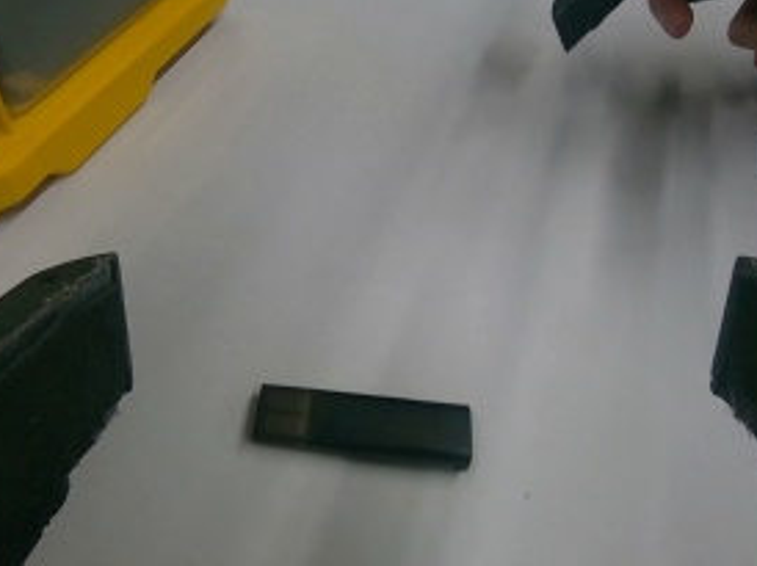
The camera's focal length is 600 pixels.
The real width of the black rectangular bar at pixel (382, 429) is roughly 0.6 inches.
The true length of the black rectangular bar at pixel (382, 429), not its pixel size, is 2.4 inches.
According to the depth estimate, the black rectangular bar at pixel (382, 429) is 6.5 inches from the camera.
